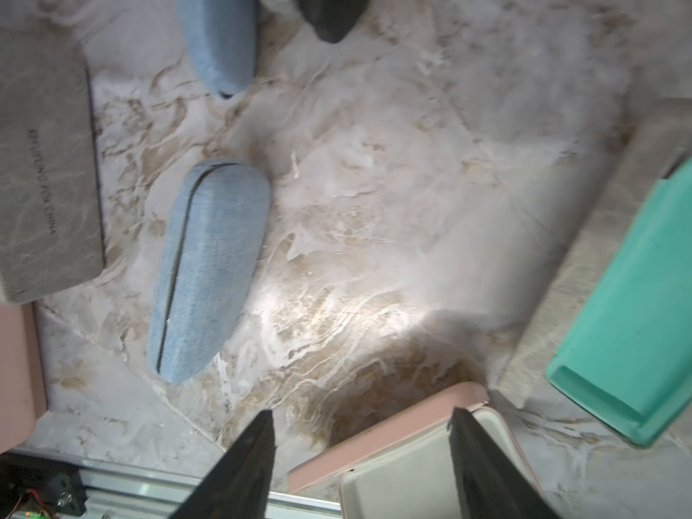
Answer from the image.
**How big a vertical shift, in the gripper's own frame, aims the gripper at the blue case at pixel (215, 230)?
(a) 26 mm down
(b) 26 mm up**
b

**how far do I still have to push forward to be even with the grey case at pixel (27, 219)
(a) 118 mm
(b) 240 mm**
a

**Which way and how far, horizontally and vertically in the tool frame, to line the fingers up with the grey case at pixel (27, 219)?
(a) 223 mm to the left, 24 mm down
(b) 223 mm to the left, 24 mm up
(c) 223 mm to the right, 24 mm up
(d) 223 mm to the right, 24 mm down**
b

